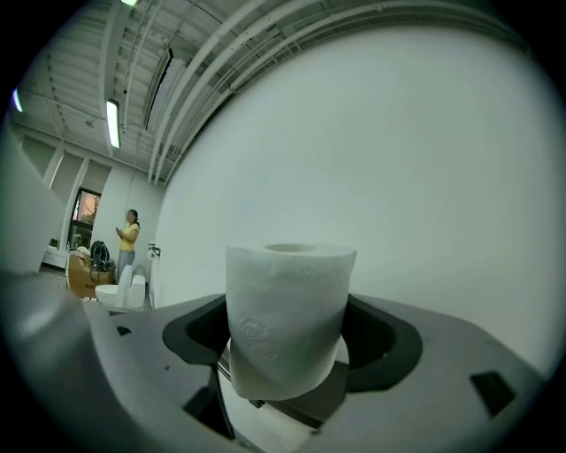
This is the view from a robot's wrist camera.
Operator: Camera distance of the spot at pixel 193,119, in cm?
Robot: Estimated at 125 centimetres.
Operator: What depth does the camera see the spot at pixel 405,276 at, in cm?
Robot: 14 centimetres from the camera.
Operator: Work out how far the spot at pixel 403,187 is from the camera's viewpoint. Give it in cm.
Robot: About 16 centimetres from the camera.
